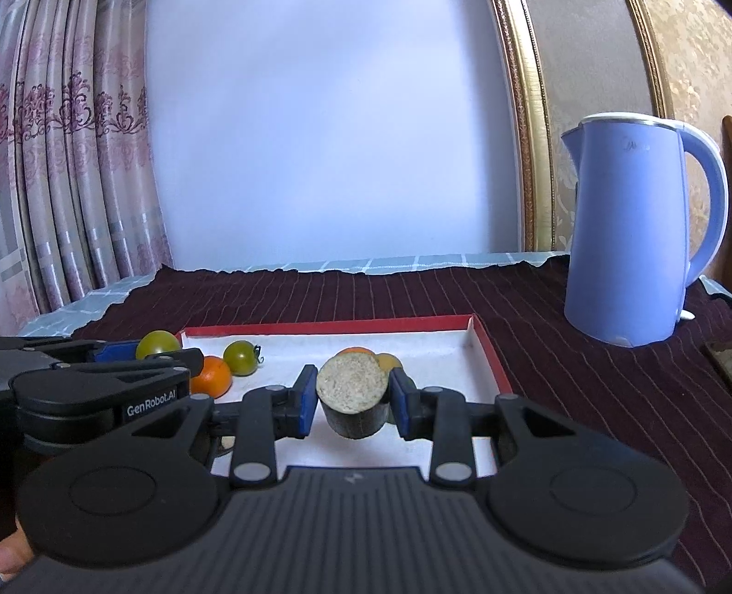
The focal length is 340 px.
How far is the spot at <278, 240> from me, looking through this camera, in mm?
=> 1013 mm
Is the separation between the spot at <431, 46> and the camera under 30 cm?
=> No
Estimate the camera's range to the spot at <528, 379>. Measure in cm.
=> 26.2 cm
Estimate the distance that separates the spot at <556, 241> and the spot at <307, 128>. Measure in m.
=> 0.702 m
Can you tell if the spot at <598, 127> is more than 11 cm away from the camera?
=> Yes
